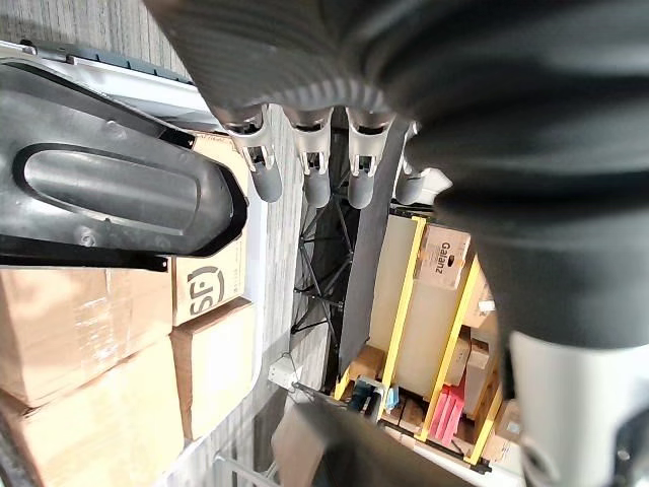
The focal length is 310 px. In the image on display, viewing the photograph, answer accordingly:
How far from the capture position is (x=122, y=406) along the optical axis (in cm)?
35.1

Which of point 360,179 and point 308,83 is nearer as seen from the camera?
point 308,83

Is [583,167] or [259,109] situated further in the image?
[259,109]

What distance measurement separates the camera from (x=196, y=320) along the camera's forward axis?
0.457 metres

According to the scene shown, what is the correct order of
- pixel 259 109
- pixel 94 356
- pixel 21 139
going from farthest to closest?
pixel 94 356
pixel 21 139
pixel 259 109

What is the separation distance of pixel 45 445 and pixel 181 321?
0.575ft

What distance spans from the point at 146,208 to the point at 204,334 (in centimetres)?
21.9

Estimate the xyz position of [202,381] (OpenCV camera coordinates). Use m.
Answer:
(-0.203, 0.198, 0.465)

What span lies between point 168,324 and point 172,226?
12.6cm

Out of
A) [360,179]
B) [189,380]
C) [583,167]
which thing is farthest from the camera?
[189,380]

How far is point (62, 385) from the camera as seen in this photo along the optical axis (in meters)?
0.286

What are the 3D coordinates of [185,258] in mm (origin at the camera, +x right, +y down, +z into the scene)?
(-183, 9, 371)

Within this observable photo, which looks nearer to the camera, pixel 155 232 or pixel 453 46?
pixel 453 46

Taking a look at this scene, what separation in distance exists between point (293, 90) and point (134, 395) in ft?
1.379

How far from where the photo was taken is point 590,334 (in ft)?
0.151

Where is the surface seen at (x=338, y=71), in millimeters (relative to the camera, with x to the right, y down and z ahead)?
(0, -39, 68)

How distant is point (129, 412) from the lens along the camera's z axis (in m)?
0.361

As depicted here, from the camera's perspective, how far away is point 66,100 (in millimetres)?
230

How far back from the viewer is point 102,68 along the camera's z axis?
0.835ft

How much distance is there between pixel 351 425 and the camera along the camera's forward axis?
0.275 ft

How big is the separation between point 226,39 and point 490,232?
0.067 metres

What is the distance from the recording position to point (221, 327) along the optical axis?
0.483 meters

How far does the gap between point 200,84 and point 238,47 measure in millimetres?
25
